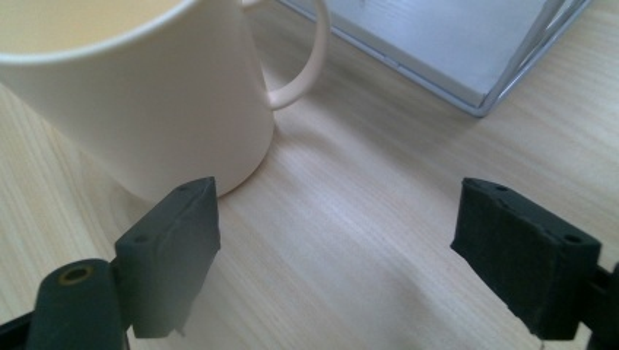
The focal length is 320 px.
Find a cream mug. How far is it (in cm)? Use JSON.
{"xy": [136, 72], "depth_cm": 8.4}
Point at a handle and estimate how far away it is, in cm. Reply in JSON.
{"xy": [286, 94], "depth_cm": 15.2}
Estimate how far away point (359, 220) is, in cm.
14.7
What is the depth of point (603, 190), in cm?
14.6
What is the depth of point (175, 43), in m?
0.084
